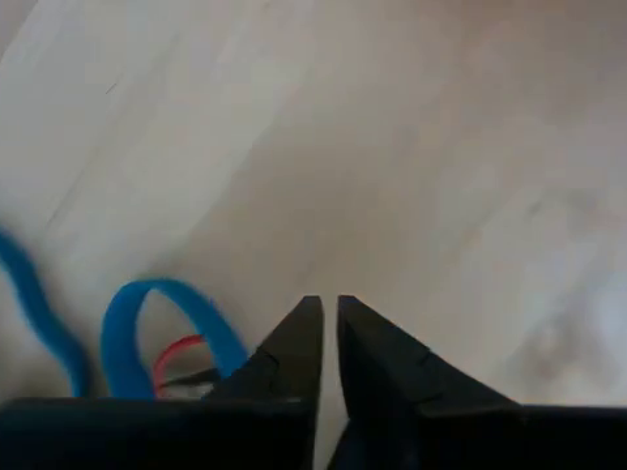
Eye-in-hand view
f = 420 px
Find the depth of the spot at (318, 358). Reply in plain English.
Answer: From the viewpoint of this photo, the spot at (318, 358) is 77 mm away.
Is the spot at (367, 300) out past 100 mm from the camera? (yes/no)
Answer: yes
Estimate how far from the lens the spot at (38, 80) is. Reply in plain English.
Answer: The distance from the camera to the spot at (38, 80) is 147 mm.
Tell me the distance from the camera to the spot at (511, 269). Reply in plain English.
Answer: In this image, the depth of the spot at (511, 269) is roughly 186 mm.
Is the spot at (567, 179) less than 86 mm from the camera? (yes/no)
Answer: no
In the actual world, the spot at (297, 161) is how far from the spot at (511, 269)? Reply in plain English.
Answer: A string stretched from the spot at (297, 161) to the spot at (511, 269) would measure 102 mm.
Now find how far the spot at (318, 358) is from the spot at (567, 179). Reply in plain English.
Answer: The straight-line distance between the spot at (567, 179) and the spot at (318, 358) is 154 mm.
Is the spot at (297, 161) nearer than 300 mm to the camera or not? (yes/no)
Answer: yes
